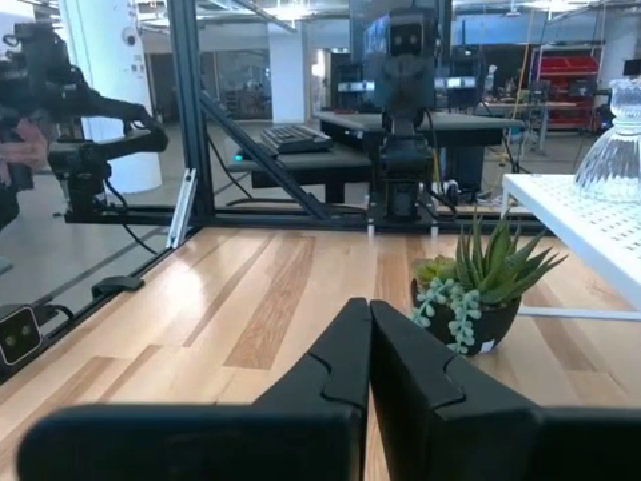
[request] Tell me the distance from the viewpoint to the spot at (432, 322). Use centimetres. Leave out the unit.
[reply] 38.8
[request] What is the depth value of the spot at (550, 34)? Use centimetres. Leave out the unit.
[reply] 379.8
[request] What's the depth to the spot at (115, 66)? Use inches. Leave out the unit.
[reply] 127.0
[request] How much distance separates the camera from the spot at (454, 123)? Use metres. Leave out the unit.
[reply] 1.132
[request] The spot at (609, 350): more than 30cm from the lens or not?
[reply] yes
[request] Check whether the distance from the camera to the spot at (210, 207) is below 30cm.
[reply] no
